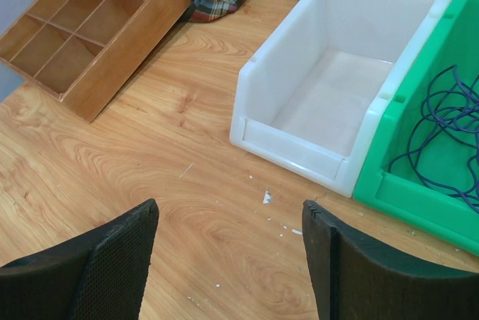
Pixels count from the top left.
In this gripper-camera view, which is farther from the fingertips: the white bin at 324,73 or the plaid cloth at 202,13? The plaid cloth
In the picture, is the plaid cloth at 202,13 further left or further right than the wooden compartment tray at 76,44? Right
